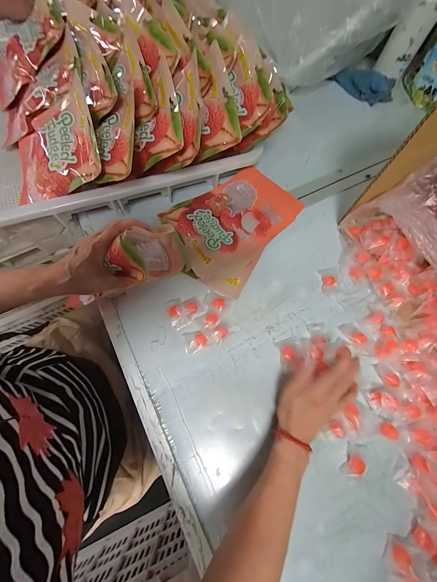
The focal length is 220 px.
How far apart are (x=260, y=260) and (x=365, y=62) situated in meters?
0.674

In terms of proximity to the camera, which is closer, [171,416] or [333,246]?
[171,416]

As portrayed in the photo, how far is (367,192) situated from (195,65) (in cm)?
33.7

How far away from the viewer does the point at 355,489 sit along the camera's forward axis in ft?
1.067

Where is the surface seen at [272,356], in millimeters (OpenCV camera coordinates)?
(94, 113, 384)

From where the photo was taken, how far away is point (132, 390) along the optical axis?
0.362 m

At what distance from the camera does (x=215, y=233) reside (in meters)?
0.434

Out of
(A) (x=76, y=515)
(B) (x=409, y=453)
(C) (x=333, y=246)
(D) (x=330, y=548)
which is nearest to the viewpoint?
(A) (x=76, y=515)

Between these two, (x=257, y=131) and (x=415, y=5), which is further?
(x=415, y=5)

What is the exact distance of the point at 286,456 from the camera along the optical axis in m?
0.289

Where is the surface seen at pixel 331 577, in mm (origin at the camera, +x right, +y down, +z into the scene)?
(153, 388, 302)

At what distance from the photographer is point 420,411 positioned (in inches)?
13.59

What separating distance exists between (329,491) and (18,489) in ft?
1.254

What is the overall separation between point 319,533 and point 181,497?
0.665 feet

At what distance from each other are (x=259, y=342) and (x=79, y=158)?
414 millimetres

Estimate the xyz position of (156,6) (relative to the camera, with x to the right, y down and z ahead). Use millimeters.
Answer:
(-113, -515, 404)

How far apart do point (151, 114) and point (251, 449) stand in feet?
1.807

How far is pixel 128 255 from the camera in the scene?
0.881 feet

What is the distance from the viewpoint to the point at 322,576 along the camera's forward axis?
0.304 m

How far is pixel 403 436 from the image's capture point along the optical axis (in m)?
0.344

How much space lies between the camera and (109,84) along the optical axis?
0.355 metres

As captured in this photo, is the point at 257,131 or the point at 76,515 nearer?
the point at 76,515

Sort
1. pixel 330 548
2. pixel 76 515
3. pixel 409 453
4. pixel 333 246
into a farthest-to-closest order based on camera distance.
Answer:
pixel 333 246 → pixel 409 453 → pixel 330 548 → pixel 76 515
